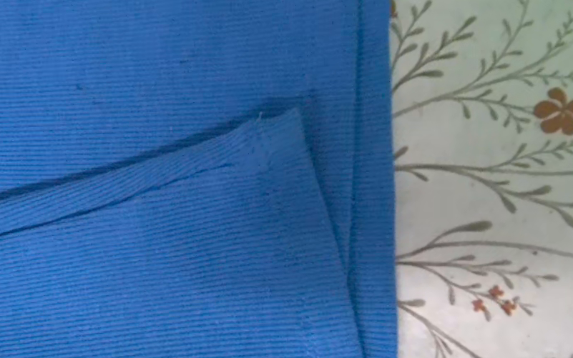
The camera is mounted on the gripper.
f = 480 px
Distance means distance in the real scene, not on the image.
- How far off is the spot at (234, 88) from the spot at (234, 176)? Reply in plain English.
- A straight line from the spot at (234, 176) to the spot at (234, 88) would be 0.028m long.
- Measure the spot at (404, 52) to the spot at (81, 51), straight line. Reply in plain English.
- The spot at (404, 52) and the spot at (81, 51) sit about 0.110m from each other.
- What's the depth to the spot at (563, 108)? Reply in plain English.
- From the lens, the spot at (563, 108) is about 0.170m away.
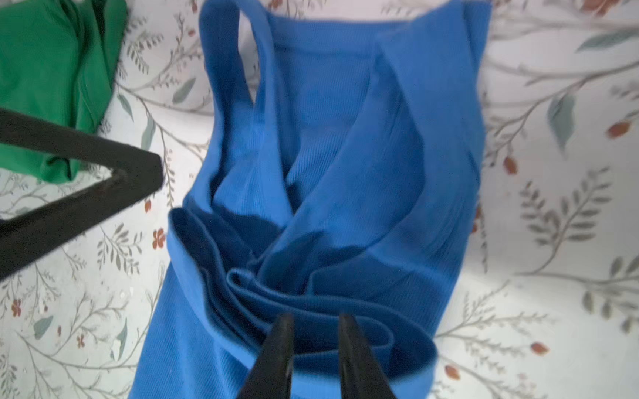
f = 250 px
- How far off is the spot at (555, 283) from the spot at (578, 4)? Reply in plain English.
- A straight line from the spot at (578, 4) to the spot at (555, 283) would be 0.145m long.
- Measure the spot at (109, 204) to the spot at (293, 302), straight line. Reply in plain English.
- The spot at (109, 204) and the spot at (293, 302) sit about 0.097m from each other.
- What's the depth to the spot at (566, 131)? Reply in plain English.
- From the lens, the spot at (566, 131) is about 0.134m away.
